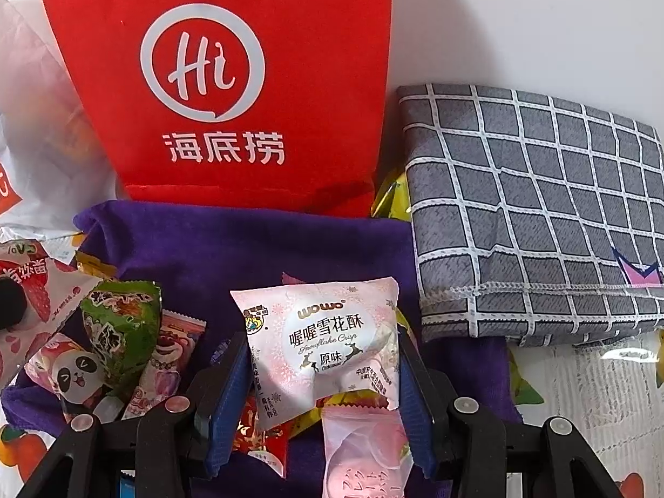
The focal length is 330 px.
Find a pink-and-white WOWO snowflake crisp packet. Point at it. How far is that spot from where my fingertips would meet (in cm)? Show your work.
Where the fingertips would meet: at (324, 348), depth ≈ 12.9 cm
Pink-and-white WOWO snowflake crisp packet: at (319, 340), depth ≈ 10.3 cm
Forward = object depth − fingertip depth = 10.3 − 12.9 = -2.6 cm
Right of the fingertips ≈ -0.2 cm
Down from the fingertips ≈ -1.0 cm
Straight-line distance = √(forward² + right² + down²) = √((-2.6)² + (-0.2)² + (-1.0)²) = 2.8 cm
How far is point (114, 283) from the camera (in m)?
0.20
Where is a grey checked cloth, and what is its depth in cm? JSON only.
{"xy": [547, 228], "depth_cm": 21.3}
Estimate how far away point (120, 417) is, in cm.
17.1
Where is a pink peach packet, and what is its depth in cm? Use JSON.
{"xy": [367, 455], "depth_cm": 13.9}
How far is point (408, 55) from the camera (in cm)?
25.5
